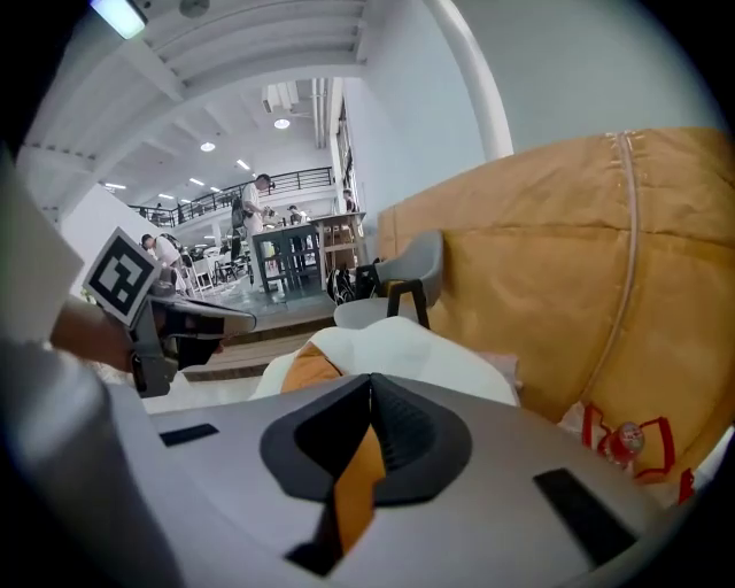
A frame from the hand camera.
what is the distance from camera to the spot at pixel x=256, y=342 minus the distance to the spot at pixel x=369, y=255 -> -0.52 m
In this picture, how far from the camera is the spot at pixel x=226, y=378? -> 1.00 m
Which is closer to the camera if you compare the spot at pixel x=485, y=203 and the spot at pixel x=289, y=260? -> the spot at pixel x=485, y=203
